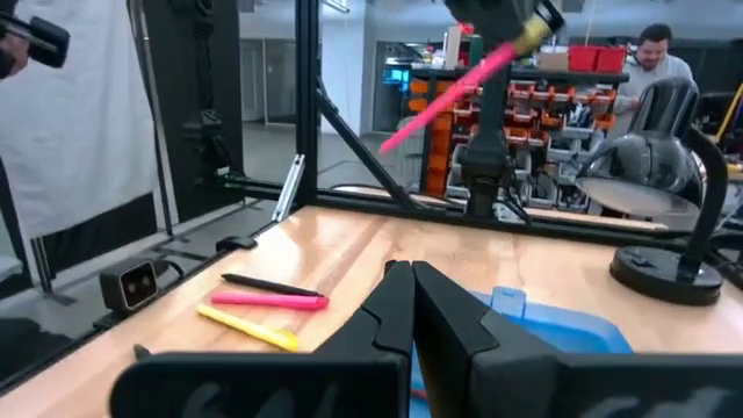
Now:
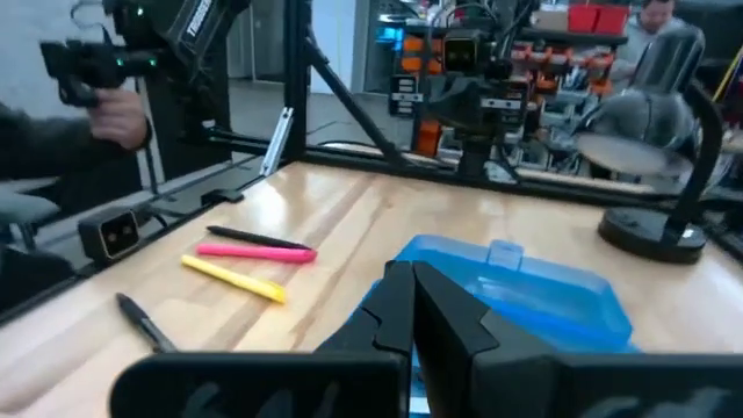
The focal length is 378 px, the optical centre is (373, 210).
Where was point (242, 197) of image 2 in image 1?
[255, 244]
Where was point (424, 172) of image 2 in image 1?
[433, 214]
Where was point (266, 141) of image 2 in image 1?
[278, 186]
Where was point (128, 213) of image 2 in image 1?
[147, 263]
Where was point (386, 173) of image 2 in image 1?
[395, 216]
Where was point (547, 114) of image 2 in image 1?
[553, 150]
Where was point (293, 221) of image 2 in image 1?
[305, 267]
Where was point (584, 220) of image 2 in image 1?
[596, 260]
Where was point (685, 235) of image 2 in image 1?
[700, 274]
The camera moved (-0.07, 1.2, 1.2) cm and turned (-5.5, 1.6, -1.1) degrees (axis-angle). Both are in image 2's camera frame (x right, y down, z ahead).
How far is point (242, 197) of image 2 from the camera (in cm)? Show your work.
Match in image 1: (255, 244)
Lens distortion: small
Without the rotation = (255, 244) rotated by (5.5, -1.6, 1.1) degrees = (243, 205)
Shift in y = 205 - 197 = 8 px, too small to triangulate
Estimated depth ≈ 56.8 cm
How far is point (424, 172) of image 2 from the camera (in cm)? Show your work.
Match in image 1: (433, 214)
Lens distortion: small
Without the rotation = (433, 214) rotated by (5.5, -1.6, 1.1) degrees = (423, 179)
Shift in y = 179 - 172 = 7 px, too small to triangulate
Estimated depth ≈ 70.9 cm
